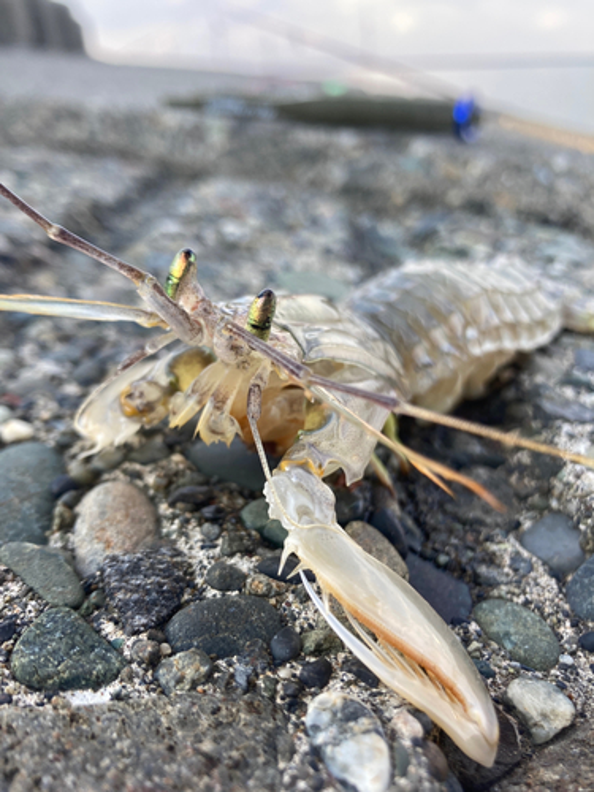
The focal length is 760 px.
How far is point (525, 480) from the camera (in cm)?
17.0
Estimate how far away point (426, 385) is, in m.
0.178
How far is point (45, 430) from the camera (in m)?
0.169
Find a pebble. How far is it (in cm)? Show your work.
Position in the image: (222, 624)
Opposite edges: (165, 634), (279, 616)
Apparent size = sqrt((279 - 165)^2 + (634 - 616)^2) = 115 px
Physical size ≈ 1.9 cm
Depth = focal length * physical size / apparent size = 760 * 1.9 / 115 = 12.6 cm
